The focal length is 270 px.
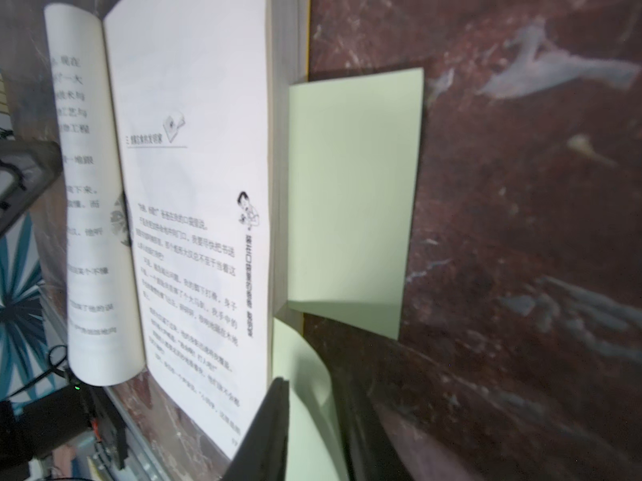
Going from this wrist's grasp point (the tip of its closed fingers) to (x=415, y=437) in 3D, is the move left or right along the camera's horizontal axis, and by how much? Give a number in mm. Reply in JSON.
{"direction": "right", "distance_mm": 35}

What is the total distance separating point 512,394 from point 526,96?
72 millimetres

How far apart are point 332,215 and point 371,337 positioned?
0.043 m

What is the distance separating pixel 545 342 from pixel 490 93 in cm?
6.0

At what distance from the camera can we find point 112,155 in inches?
5.96

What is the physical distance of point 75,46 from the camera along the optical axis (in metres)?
0.131

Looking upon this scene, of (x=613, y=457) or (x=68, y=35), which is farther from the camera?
(x=68, y=35)

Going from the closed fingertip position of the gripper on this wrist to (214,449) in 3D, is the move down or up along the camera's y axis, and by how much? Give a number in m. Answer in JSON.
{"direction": "down", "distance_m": 0.090}

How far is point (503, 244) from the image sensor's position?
7.1cm

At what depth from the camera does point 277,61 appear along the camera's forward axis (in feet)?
0.285

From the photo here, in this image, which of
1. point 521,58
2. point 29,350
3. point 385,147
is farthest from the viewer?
point 29,350

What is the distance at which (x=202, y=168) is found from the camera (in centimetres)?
11.3

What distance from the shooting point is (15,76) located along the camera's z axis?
341mm

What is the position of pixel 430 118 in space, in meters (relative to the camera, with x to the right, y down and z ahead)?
(0.030, -0.031, 0.075)

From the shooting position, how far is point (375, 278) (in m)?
0.092

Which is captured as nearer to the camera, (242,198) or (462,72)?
(462,72)

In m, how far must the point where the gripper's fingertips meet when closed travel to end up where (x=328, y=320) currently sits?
0.024

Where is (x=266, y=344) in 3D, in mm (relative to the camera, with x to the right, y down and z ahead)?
(-22, 38, 107)

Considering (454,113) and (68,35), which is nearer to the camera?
(454,113)

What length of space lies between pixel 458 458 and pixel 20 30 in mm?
519

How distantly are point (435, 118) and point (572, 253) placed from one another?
0.044 meters

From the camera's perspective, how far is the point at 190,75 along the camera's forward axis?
0.346ft

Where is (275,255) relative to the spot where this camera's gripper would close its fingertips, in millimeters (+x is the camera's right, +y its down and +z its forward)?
(-15, -44, 5)

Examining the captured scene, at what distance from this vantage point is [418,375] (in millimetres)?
91

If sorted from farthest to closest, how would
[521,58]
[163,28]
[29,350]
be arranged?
[29,350] > [163,28] > [521,58]

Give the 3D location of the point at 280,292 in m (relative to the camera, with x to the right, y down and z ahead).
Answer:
(-0.016, 0.019, 0.108)

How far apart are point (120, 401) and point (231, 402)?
28.9 centimetres
